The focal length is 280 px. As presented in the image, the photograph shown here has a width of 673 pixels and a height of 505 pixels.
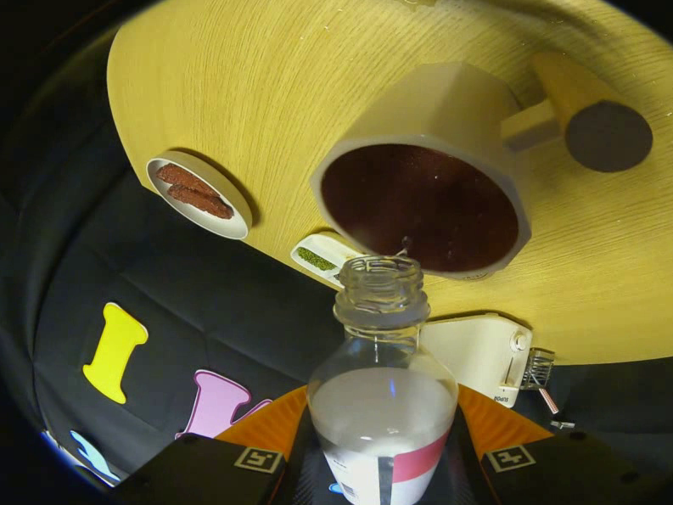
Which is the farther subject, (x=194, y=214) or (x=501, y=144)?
(x=194, y=214)

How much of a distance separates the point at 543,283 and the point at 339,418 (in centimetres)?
33.1

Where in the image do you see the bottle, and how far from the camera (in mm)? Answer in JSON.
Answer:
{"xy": [380, 399], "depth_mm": 84}

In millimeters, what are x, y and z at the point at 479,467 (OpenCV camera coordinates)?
(40, 75, 51)

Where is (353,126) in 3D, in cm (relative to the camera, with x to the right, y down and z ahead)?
(0.4, -5.1, 9.0)

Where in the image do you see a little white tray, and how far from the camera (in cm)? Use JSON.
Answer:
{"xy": [323, 257], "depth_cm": 41.7}

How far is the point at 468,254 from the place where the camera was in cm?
11.7

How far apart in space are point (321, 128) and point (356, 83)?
6.3 cm

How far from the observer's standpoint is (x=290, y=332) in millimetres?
615

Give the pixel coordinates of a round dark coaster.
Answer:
[608,136]

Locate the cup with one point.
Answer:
(423, 199)

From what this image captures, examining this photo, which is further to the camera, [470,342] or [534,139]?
[470,342]

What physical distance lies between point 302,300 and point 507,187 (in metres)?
0.612

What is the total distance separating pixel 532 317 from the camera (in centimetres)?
37.9

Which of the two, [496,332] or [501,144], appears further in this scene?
[496,332]

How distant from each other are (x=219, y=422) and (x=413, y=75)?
0.758 meters

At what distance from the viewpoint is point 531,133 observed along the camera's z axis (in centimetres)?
6.3

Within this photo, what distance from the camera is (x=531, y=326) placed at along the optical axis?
15.96 inches

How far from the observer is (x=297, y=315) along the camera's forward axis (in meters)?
0.631

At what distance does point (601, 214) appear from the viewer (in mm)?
149

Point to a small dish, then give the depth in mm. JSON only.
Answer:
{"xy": [199, 193], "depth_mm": 383}

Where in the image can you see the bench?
(244, 68)

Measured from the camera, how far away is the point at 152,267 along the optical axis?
1.975 ft
